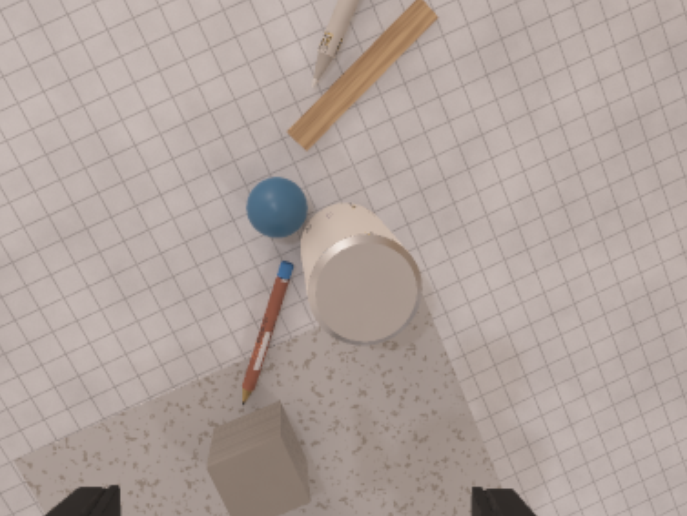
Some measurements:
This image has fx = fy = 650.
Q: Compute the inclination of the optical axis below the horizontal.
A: Approx. 75°.
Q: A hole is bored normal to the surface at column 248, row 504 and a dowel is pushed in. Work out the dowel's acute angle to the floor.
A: Approx. 90°.
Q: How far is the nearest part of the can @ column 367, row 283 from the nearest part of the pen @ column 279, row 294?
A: Approx. 0.3 inches.
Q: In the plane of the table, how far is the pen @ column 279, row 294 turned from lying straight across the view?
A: Approx. 72°.
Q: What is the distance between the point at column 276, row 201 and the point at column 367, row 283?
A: Approx. 4.0 inches.
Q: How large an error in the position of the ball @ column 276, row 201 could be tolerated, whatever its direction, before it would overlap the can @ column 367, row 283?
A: Approx. 0.2 inches.
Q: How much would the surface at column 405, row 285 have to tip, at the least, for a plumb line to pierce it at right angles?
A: Approx. 1°.
